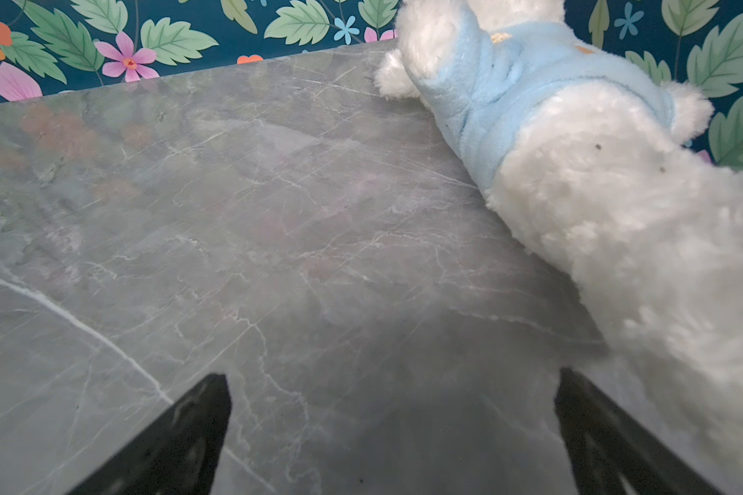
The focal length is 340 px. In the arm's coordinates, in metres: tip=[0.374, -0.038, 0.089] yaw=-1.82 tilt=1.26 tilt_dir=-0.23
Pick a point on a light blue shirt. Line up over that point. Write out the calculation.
Light blue shirt: pixel (528, 87)
Spot straight below the gripper: (393, 455)
Error right in the picture ≈ 0.065 m
Error up in the picture ≈ 0.105 m
Picture right, in the arm's axes = (cos(yaw), sin(yaw)) = (cos(-1.82), sin(-1.82)) = (-0.247, -0.969)
Picture up, in the arm's axes = (-sin(yaw), cos(yaw)) = (0.969, -0.247)
Move = error right * picture right + error up * picture up = 0.065 * (-0.247, -0.969) + 0.105 * (0.969, -0.247) = (0.086, -0.089) m
Goal = tip + move = (0.374, -0.038) + (0.086, -0.089) = (0.460, -0.127) m
Distance to move = sqrt(0.086^2 + (-0.089)^2) = 0.124 m
Lined up already (within 0.02 m)? 0.124 >= 0.02, so no
